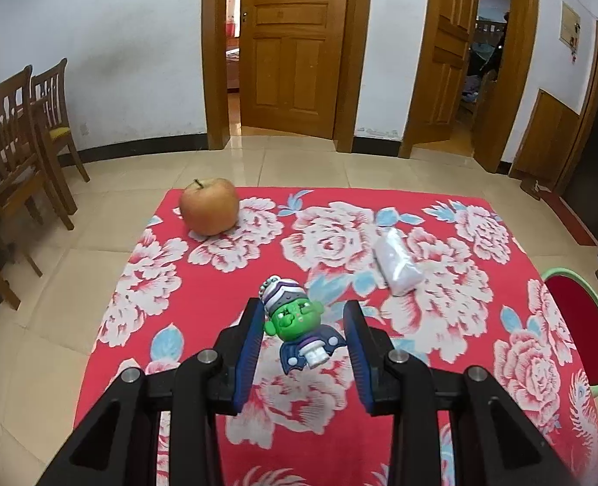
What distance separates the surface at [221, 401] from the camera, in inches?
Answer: 2.6
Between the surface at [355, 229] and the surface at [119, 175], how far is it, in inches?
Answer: 71.8
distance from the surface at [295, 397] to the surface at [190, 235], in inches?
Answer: 8.8
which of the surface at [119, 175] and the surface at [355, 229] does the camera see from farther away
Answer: surface at [119, 175]
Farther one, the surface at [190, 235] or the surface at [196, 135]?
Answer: surface at [196, 135]
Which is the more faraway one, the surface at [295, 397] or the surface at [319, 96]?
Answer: surface at [319, 96]
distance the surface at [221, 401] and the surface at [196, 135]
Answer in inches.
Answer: 74.5
